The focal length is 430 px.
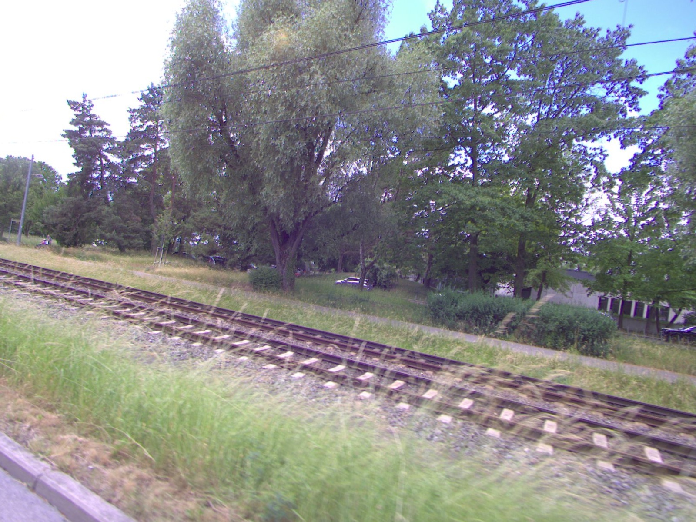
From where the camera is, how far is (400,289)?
159ft

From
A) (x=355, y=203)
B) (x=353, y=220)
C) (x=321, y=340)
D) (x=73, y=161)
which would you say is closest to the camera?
(x=321, y=340)

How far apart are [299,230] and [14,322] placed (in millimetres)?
20689

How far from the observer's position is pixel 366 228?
2580 cm

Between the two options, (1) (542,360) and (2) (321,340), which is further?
(1) (542,360)

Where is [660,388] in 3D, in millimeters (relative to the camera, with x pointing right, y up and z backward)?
(8960, -3526, -12680)

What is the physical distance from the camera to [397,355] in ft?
38.2

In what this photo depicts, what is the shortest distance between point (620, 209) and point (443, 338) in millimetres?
31217

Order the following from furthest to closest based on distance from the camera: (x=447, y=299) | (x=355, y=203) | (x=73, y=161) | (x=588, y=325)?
(x=73, y=161), (x=355, y=203), (x=447, y=299), (x=588, y=325)

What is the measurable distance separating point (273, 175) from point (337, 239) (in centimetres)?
590

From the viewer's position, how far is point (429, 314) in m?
21.1

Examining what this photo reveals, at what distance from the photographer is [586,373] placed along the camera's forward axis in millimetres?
13490

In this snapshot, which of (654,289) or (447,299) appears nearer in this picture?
(447,299)

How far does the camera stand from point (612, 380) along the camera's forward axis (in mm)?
12841

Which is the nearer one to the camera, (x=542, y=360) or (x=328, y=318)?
(x=542, y=360)

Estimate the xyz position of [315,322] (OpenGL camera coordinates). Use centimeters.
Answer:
(-124, -223, -1593)

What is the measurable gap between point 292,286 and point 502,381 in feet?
55.2

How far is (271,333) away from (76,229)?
3943 cm

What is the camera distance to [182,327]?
1077cm

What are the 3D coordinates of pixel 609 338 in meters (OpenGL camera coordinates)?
(10.30, -2.97, -17.40)

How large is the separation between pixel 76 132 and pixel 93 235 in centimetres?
913

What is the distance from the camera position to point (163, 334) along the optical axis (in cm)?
933

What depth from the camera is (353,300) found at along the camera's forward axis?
89.7 ft
